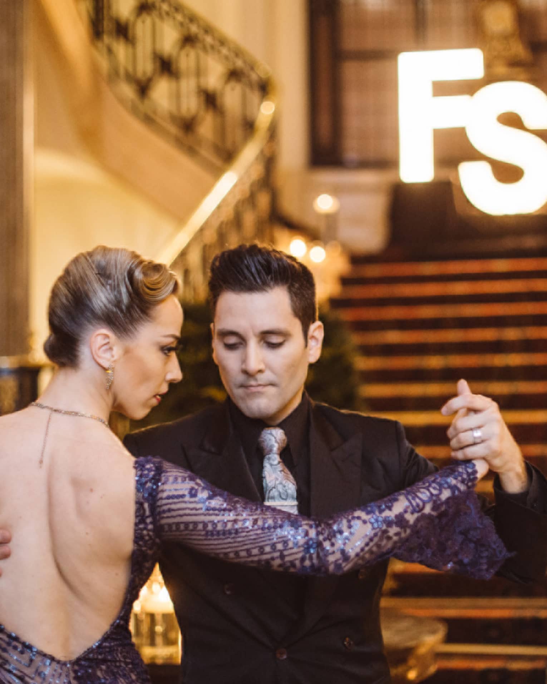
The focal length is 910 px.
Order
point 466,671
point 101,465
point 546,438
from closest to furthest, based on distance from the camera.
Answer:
point 101,465
point 466,671
point 546,438

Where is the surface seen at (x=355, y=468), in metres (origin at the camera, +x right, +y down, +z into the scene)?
(0.20, 0.30, 2.18)

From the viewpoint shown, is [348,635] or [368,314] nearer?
[348,635]

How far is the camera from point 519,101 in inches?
177

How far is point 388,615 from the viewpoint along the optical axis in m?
3.08

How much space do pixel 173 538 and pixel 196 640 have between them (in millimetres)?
370

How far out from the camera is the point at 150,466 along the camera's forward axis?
1.80 meters

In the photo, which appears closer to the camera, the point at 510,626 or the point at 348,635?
the point at 348,635

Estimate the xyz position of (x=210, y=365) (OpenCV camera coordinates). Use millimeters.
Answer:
(-326, 120, 4730)

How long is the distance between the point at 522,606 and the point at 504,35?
820cm

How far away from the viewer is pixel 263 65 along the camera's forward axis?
9219mm

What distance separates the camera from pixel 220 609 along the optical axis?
203cm

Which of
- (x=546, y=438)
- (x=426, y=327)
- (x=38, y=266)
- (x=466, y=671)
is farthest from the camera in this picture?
(x=38, y=266)

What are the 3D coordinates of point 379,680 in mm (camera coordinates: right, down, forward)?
(243, 779, 2102)

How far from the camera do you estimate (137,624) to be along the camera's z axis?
2.85m

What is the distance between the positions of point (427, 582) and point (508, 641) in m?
0.74

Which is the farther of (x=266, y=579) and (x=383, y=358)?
(x=383, y=358)

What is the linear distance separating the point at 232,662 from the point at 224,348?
693 mm

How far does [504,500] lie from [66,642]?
3.27 feet

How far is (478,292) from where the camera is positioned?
27.8ft

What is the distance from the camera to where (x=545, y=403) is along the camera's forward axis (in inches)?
276

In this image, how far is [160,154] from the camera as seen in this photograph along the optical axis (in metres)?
9.44

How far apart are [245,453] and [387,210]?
30.5 feet
